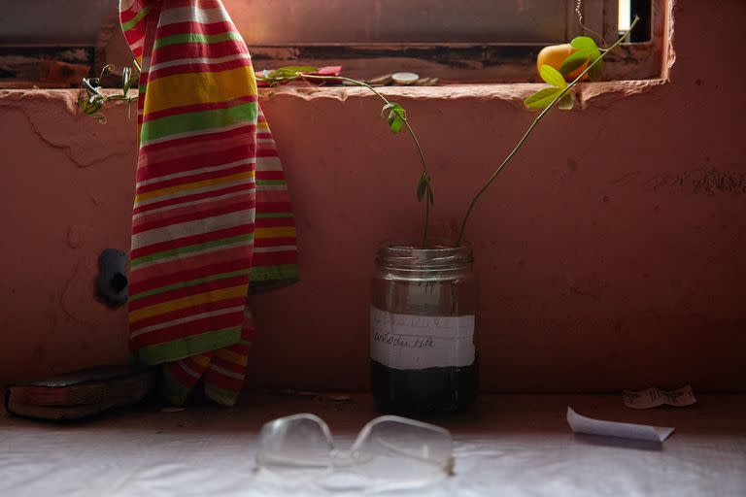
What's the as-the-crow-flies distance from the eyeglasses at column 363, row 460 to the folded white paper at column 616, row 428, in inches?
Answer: 7.9
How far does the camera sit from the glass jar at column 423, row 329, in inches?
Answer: 36.3
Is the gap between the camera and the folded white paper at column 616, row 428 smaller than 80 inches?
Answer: Yes.
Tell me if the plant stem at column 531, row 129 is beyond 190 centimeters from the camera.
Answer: No.
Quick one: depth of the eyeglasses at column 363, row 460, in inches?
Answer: 32.9
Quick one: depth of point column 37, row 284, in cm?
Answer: 102.2
